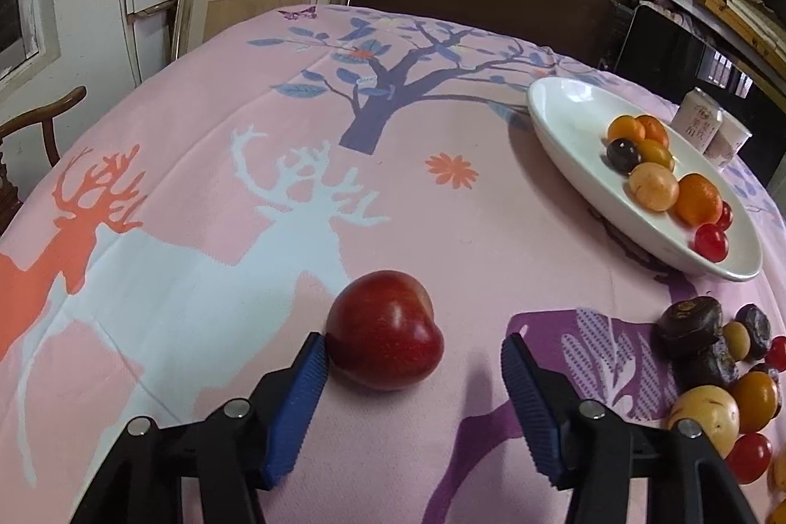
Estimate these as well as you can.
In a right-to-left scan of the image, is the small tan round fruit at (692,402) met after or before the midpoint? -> Before.
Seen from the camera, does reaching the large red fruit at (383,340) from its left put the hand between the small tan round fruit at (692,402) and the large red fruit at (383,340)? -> No.
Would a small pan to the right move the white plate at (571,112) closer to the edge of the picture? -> No.
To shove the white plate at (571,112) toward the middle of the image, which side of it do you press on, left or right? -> Right.
